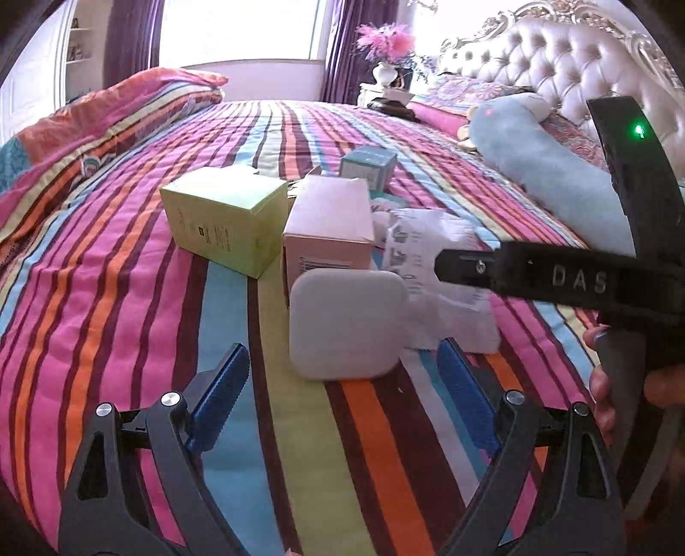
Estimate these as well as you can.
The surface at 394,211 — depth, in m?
about 0.184 meters

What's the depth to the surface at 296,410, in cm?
about 11.6 centimeters

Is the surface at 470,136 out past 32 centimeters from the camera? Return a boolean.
true

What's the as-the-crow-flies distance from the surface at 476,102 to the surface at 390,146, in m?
about 0.683 meters

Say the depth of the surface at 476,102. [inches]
about 31.5 inches

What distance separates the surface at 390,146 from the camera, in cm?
about 51.7 centimeters

